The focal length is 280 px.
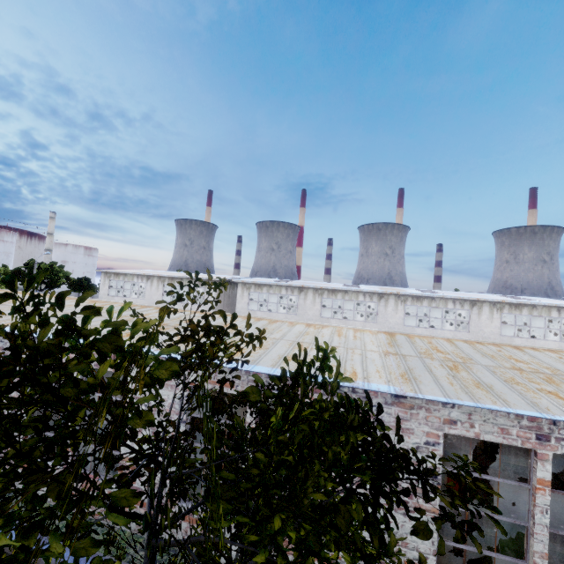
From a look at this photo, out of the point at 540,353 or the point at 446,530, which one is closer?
the point at 446,530

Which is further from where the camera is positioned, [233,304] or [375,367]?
[233,304]

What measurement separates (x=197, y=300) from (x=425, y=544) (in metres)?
48.2

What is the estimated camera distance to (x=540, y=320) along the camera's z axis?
30.4m

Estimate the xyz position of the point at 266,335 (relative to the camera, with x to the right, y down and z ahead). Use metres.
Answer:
(-0.57, 1.98, 10.48)

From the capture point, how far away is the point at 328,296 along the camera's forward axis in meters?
29.0

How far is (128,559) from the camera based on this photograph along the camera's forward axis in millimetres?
7133

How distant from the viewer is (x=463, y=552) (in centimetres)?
805

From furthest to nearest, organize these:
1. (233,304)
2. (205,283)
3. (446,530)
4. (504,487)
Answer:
1. (233,304)
2. (504,487)
3. (446,530)
4. (205,283)

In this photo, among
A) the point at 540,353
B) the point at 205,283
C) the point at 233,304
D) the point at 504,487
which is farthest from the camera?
the point at 233,304

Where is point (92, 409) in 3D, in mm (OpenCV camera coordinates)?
(-1570, 1057, 2342)

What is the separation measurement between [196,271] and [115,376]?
1.78 meters

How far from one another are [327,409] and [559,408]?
7121 mm

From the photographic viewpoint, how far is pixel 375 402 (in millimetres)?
6539

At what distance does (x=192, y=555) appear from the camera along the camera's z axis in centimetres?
249

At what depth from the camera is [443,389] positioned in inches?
259

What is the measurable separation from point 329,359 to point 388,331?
10.1 m

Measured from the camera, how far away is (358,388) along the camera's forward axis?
252 inches

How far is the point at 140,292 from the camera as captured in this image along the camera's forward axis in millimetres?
42969

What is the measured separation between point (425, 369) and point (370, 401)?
6575 mm

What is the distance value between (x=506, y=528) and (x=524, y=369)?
13.2 feet

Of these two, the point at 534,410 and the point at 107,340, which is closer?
the point at 107,340

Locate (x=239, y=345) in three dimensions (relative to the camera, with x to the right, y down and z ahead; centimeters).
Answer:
(-57, 85, 375)
